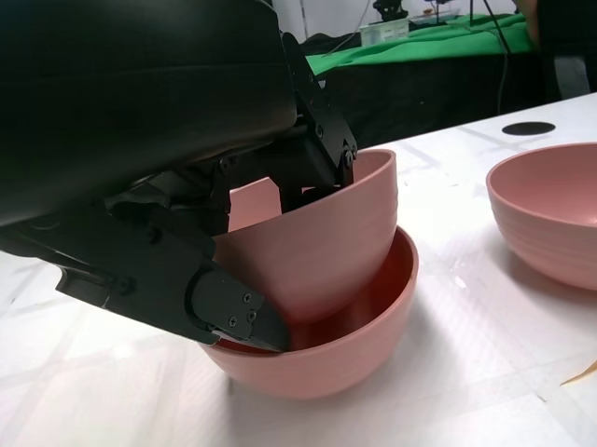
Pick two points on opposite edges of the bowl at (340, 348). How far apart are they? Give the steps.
Actual size ≈ 8.3 cm
Opposite edges: (246, 384), (414, 284)
Size in the image = √((414 - 246)² + (384 - 284)²) = 196 px
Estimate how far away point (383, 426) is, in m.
0.164
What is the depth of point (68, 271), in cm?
8.2
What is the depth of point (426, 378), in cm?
18.2
